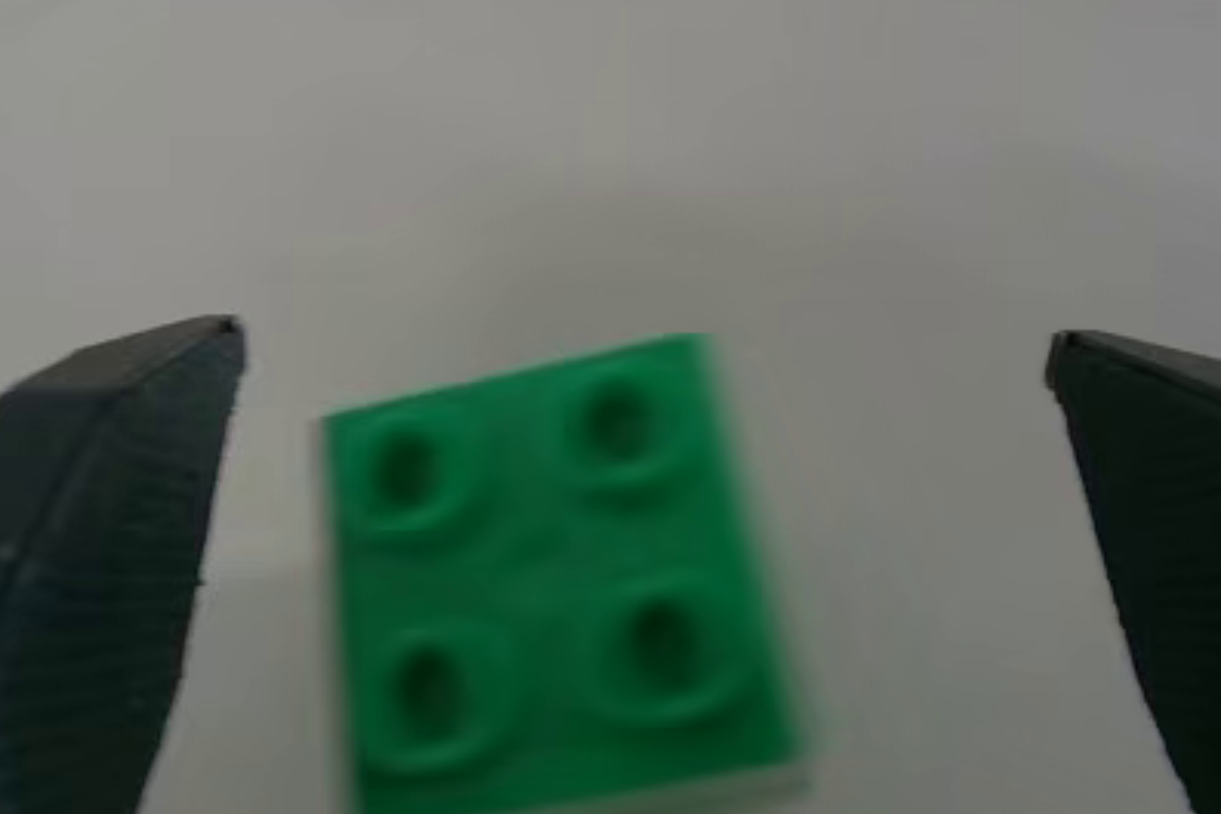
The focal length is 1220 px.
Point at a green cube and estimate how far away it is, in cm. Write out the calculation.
Location: (562, 584)
Endpoints: (487, 380), (586, 813)
Size in the image = sqrt((586 - 487)^2 + (813 - 380)^2) = 444 px
True size: about 3.6 cm
Depth = focal length * true size / size in the image = 1220 * 3.6 / 444 = 9.9 cm
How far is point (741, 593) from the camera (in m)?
0.09
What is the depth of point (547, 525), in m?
0.10
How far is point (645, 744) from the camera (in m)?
0.09
